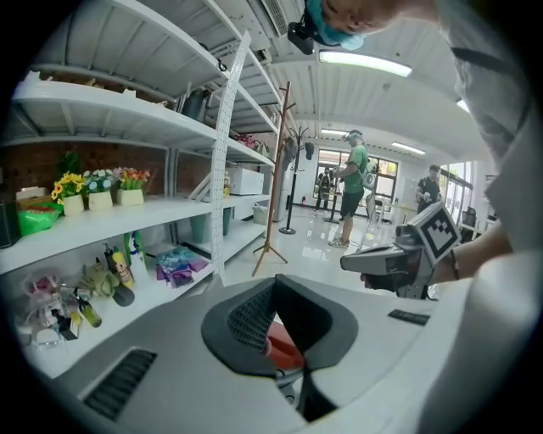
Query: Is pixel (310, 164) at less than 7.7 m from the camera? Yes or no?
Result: Yes.
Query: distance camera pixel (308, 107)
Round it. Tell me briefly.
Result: 2.57 m or so.
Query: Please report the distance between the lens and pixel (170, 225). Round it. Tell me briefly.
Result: Somewhere near 0.97 m.
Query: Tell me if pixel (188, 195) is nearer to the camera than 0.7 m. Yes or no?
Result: No.
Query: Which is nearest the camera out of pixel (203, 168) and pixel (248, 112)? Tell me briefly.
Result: Pixel (248, 112), it seems.
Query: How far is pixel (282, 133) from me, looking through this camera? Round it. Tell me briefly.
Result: About 0.95 m.
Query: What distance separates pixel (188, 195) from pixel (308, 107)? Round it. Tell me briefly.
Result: Straight line: 3.43 m.
